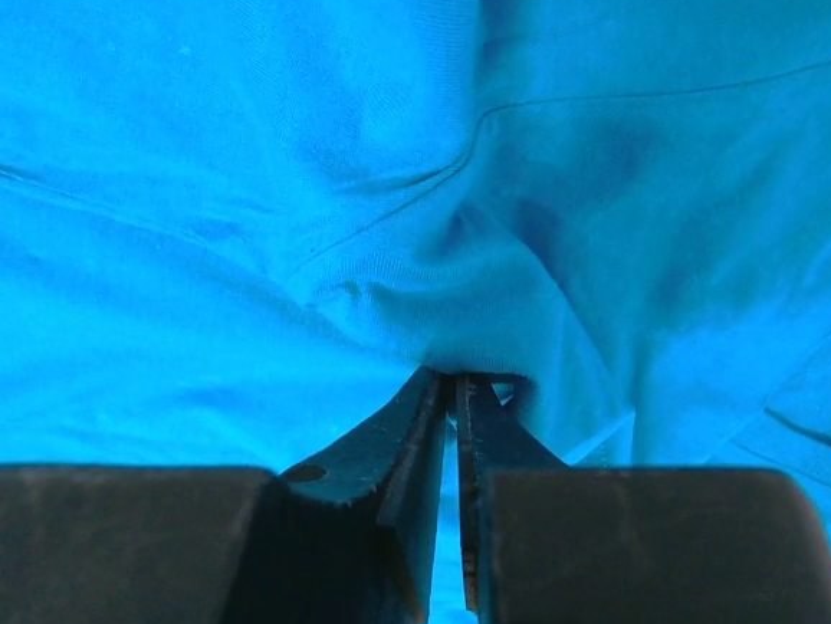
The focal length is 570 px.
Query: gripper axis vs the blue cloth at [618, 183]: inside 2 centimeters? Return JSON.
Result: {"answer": false}
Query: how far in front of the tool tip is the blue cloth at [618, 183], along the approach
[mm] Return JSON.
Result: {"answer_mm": 28}
